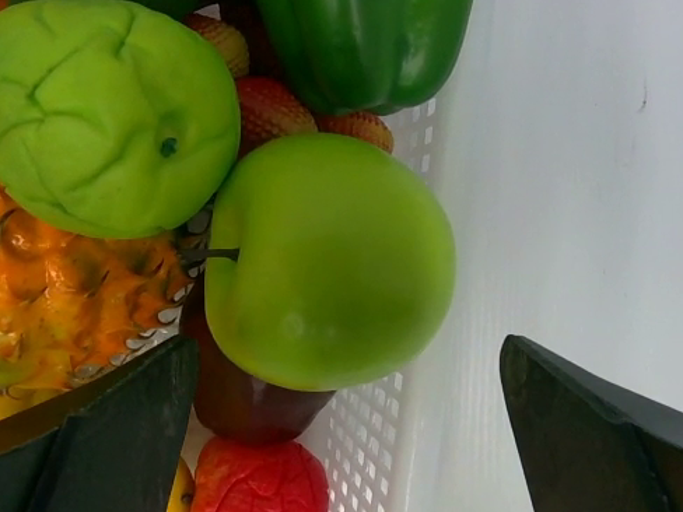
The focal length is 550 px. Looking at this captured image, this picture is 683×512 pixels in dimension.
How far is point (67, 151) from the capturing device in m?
0.130

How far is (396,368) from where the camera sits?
0.538 feet

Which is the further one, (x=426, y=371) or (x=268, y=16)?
(x=426, y=371)

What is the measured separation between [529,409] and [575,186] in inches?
8.15

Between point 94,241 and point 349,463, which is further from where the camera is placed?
point 349,463

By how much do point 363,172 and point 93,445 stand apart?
0.092m

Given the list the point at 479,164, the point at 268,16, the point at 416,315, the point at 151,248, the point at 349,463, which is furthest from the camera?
the point at 479,164

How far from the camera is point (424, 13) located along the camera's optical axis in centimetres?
16.6

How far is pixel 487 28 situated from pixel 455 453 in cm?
23.0

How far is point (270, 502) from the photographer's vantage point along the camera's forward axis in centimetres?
22.6

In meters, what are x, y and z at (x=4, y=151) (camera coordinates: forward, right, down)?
(0.136, -0.082, -0.025)

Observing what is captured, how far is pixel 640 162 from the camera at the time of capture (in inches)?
11.84

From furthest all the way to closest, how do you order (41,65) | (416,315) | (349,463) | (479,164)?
(479,164) → (349,463) → (416,315) → (41,65)

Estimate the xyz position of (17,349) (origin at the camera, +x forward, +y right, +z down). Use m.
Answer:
(0.182, -0.108, 0.031)

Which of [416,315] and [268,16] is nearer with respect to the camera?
[416,315]

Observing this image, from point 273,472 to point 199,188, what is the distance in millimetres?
139

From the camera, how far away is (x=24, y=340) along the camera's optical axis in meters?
0.182

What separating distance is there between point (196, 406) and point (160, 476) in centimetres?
11.7

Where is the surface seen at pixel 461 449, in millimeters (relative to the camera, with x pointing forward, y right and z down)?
(299, 67, 108)

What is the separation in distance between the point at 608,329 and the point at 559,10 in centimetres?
17.6

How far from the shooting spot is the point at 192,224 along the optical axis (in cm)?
21.7

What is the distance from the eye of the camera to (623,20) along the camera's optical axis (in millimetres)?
298

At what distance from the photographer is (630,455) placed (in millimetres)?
78
